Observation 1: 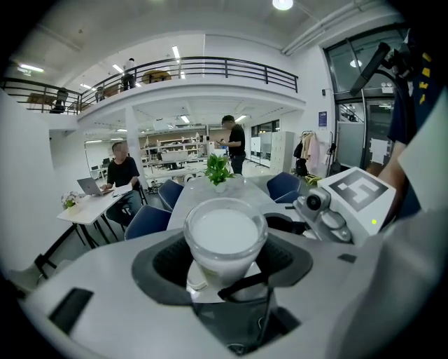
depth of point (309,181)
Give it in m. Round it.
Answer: 2.6
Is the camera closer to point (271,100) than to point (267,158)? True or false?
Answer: true
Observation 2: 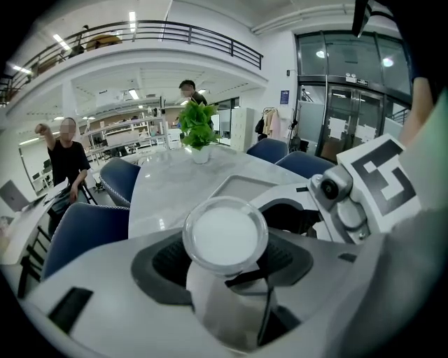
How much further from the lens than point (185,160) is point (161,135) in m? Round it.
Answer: 1.5
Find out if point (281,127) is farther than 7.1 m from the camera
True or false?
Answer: false
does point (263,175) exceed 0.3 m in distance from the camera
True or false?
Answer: true
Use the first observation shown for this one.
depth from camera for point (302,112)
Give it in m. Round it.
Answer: 2.9
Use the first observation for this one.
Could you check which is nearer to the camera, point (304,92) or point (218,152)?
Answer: point (304,92)
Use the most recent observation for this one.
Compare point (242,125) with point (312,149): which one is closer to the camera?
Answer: point (312,149)
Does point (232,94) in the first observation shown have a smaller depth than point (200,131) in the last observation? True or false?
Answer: false
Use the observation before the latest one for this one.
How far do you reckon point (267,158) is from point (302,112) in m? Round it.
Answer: 2.9
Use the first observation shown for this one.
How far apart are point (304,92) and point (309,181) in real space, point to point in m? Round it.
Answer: 3.1
